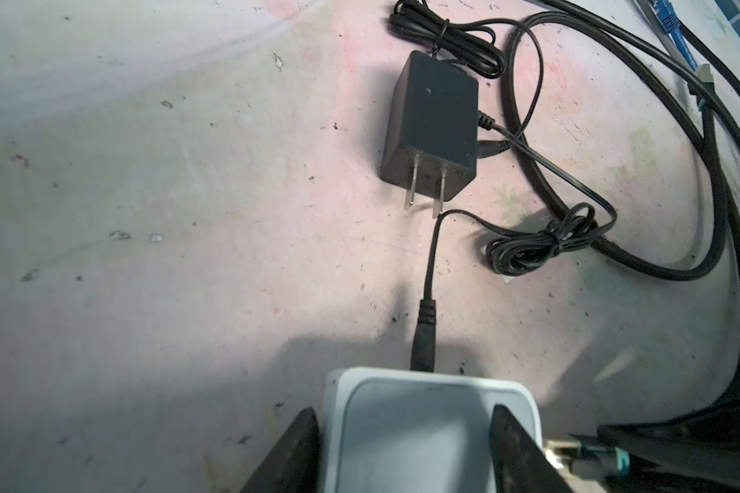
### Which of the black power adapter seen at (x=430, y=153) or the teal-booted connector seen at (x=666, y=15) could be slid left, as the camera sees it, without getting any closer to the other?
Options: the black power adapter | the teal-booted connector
the black power adapter

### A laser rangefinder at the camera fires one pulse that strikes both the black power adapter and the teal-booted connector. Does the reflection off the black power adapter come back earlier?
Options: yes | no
yes

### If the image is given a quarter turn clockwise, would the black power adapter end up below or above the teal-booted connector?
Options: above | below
above

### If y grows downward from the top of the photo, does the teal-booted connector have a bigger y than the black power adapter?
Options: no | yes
no

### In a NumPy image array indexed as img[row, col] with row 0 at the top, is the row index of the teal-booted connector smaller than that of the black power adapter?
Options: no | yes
yes

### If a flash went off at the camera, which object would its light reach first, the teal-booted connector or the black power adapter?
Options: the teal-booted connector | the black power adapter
the black power adapter

